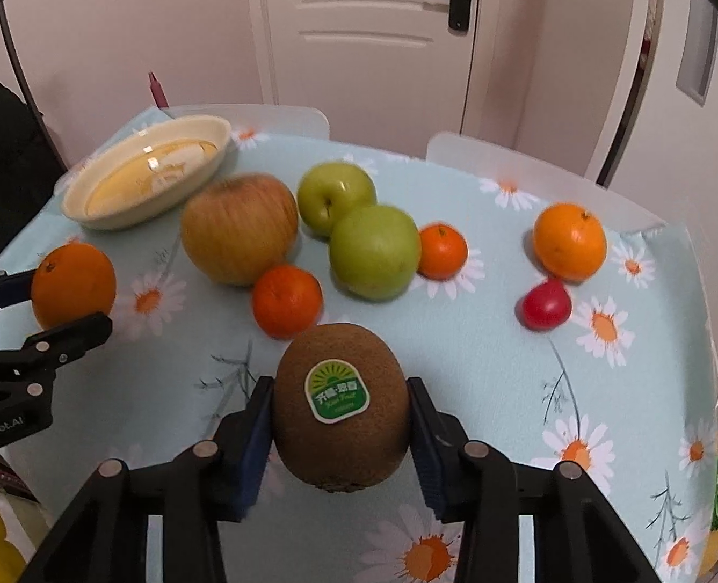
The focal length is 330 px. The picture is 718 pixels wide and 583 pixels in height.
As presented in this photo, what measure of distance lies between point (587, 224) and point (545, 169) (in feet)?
0.307

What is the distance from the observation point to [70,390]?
0.483 ft

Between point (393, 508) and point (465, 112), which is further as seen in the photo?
point (465, 112)

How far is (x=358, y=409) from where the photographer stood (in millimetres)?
92

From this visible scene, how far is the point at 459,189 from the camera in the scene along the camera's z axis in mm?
275

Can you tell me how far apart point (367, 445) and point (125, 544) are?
70mm

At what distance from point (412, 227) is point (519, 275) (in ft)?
0.321

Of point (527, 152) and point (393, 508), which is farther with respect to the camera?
point (527, 152)

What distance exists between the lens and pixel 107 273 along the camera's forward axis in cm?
14.0

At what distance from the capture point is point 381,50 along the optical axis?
35.79 inches

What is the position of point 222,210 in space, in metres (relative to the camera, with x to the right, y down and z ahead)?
(-0.071, -0.043, 0.158)

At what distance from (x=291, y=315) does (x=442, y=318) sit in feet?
0.290

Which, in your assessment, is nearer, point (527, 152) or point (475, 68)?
point (527, 152)

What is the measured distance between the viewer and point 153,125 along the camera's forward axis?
340 mm

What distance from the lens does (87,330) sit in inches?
4.77

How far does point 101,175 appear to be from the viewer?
29.0cm

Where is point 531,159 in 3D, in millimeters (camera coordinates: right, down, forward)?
(158, -121, 254)

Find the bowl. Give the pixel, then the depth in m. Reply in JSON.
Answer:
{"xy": [146, 176], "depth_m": 0.293}
